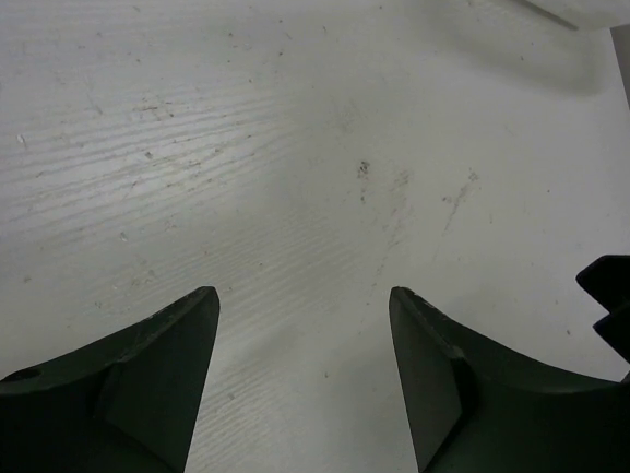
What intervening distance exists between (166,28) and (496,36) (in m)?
0.251

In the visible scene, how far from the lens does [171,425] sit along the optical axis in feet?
0.345

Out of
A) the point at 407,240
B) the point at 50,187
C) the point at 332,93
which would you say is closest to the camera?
the point at 50,187

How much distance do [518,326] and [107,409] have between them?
12.02 inches

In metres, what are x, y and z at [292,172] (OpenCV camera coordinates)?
(-0.012, -0.033, 0.220)

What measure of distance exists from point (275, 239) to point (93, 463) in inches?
5.80

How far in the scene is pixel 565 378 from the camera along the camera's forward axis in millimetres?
67

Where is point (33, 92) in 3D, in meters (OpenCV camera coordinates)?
(-0.107, -0.055, 0.161)

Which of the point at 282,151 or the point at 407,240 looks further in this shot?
the point at 407,240

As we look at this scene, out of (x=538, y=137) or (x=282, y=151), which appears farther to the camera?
(x=538, y=137)

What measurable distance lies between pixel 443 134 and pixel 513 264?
11.2cm

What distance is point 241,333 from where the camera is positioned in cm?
19.7

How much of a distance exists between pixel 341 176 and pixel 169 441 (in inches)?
6.49

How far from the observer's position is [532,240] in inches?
12.98

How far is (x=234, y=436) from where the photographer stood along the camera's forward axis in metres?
0.191

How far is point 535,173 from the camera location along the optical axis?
34.0 cm

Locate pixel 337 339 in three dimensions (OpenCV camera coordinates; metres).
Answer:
(0.012, 0.055, 0.226)

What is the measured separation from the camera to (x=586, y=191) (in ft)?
1.250

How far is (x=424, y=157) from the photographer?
0.893 ft

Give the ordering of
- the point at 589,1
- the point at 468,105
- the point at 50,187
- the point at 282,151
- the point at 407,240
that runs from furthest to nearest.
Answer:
the point at 589,1 > the point at 468,105 > the point at 407,240 > the point at 282,151 > the point at 50,187

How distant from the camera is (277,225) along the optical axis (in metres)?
0.212

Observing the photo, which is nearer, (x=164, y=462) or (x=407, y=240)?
(x=164, y=462)
